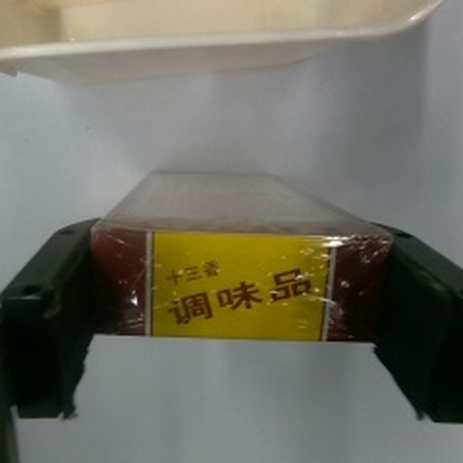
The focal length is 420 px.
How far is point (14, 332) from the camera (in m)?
0.07
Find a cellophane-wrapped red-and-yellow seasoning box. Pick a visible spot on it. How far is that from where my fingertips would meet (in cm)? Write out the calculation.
Where the fingertips would meet: at (219, 255), depth ≈ 11.2 cm
Cellophane-wrapped red-and-yellow seasoning box: at (234, 261), depth ≈ 7.8 cm
Ahead = object depth − fingertip depth = 7.8 − 11.2 = -3.4 cm
Right of the fingertips ≈ 0.0 cm
Down from the fingertips ≈ -0.1 cm
Distance = √(ahead² + right² + down²) = √((-3.4)² + 0.0² + (-0.1)²) = 3.4 cm
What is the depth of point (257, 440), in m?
0.23
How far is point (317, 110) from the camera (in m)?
0.19
